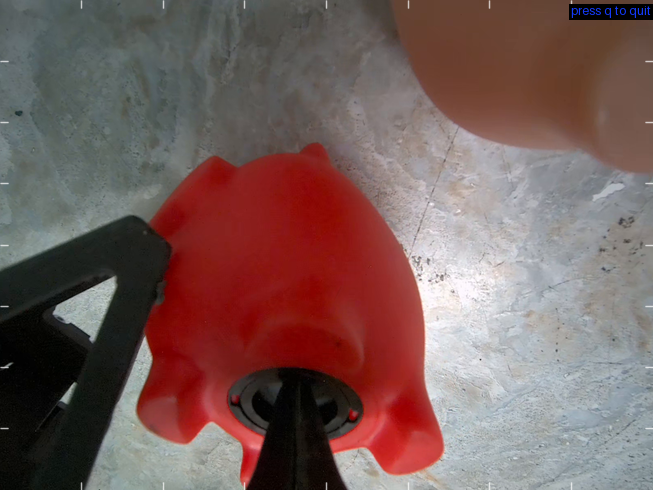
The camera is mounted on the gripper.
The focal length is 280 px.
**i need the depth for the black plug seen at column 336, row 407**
Somewhere near 85 mm.

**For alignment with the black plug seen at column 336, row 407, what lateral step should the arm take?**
Maybe 14 mm to the right.

